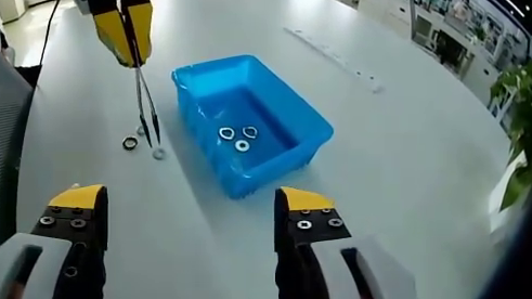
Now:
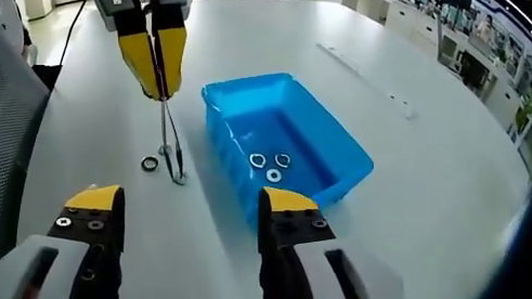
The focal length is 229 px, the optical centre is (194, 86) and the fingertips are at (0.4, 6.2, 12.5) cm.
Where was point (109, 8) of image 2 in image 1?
out of view
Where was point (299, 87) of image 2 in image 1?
[262, 66]
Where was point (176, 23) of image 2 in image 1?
[142, 0]
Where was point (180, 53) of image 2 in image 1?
[148, 24]
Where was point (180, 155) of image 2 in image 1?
[156, 134]
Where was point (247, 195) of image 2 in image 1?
[218, 162]
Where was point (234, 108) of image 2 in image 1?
[203, 89]
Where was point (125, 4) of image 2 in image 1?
out of view
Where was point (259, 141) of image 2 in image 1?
[228, 117]
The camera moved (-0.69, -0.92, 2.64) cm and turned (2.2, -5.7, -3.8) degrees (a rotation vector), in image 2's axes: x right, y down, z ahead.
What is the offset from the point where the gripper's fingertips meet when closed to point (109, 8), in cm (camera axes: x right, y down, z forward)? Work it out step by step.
Same point in image 1: out of view, so can't triangulate
Depth ≈ 15.5 cm
Right of the camera ≈ -6.2 cm
Down from the camera ≈ -5.8 cm
From the fingertips = (right, down, depth) − fingertips = (-6.2, -5.8, 15.5) − (0.4, 6.2, 12.5) = (-6.6, -12.0, 3.0) cm
Would the fingertips close on that exact spot? no
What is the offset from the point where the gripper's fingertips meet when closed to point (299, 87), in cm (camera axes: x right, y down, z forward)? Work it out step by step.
Same point in image 1: (262, 66)
Lens distortion: too large to triangulate
Depth ≈ 25.8 cm
Right of the camera ≈ 12.8 cm
Down from the camera ≈ 0.1 cm
From the fingertips = (right, down, depth) − fingertips = (12.8, 0.1, 25.8) − (0.4, 6.2, 12.5) = (12.4, -6.1, 13.3) cm
Would the fingertips close on that exact spot? no
